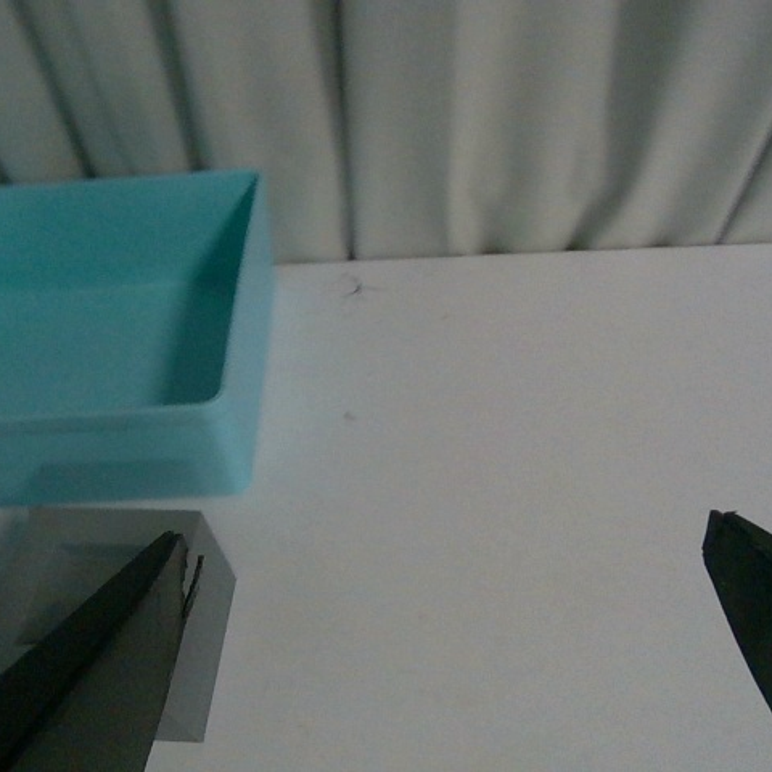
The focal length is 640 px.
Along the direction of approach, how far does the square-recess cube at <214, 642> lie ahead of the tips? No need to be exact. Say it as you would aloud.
Sixteen centimetres.

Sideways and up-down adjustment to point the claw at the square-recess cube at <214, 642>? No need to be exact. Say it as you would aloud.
Left nine centimetres and down twenty-three centimetres.

